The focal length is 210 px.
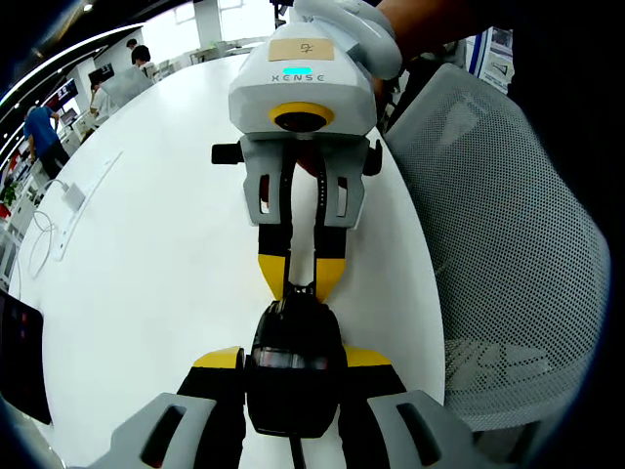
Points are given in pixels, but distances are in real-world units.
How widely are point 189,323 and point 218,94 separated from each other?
598 mm

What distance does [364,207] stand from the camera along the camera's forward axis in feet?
0.752

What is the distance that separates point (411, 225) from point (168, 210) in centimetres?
30.1

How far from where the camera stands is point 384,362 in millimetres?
79

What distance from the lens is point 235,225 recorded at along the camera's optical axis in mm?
214

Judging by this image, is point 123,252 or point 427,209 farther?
point 427,209

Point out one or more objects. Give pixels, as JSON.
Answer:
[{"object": "grey mesh chair", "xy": [508, 245]}]

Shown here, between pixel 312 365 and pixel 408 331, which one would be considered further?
pixel 408 331

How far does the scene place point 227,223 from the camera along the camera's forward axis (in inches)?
8.48

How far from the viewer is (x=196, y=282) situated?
182mm

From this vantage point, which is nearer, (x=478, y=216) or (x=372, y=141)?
(x=478, y=216)

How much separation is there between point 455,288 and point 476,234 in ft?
0.215

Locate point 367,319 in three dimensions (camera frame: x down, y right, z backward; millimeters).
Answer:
(63, 58, -169)

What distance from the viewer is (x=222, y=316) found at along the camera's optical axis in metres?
0.167

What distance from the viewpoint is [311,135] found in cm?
11.8

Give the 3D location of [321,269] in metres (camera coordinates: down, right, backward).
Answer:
(0.016, 0.015, -0.152)

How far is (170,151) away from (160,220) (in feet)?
0.556

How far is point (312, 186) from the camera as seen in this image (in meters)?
0.243
